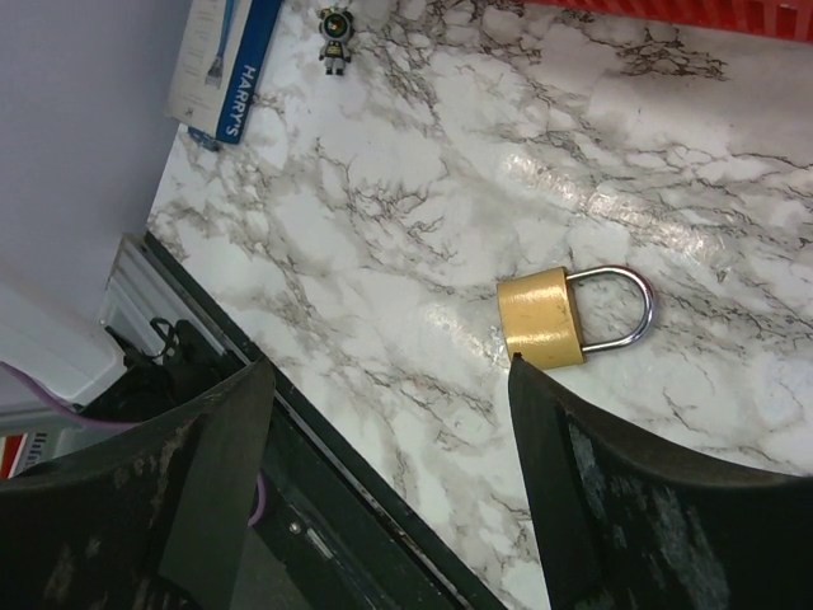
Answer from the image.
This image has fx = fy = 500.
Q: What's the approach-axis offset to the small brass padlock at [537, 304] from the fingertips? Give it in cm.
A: 13.8 cm
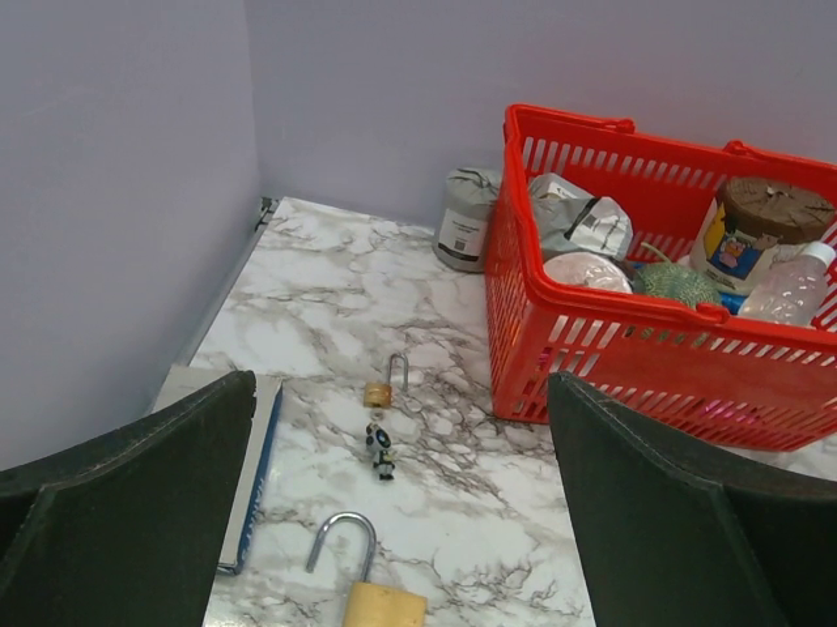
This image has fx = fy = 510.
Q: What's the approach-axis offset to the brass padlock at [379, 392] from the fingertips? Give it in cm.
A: 22.8 cm
